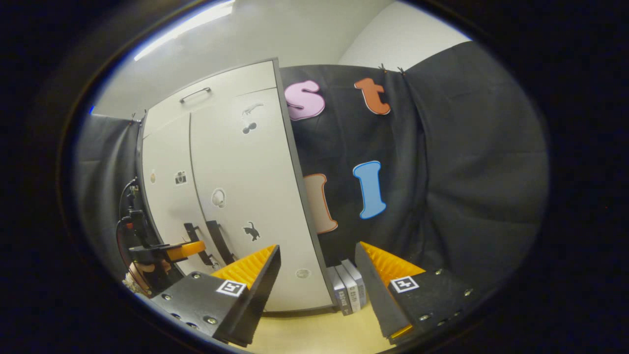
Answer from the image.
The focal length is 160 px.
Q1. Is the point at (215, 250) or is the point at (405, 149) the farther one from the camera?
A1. the point at (405, 149)

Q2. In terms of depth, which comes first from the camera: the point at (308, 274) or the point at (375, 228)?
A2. the point at (308, 274)

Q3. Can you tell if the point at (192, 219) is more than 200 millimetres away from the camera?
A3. yep

